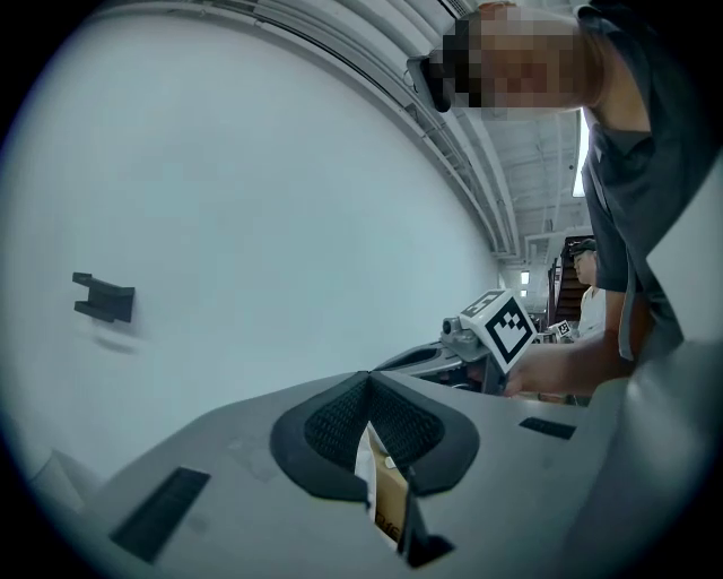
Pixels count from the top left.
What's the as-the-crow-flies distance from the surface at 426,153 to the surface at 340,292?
144.0 cm
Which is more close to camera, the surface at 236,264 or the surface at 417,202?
The surface at 236,264
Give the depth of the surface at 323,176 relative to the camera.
61.4 cm
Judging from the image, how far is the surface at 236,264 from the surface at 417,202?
108.1 cm
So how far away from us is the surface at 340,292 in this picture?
66.4 cm
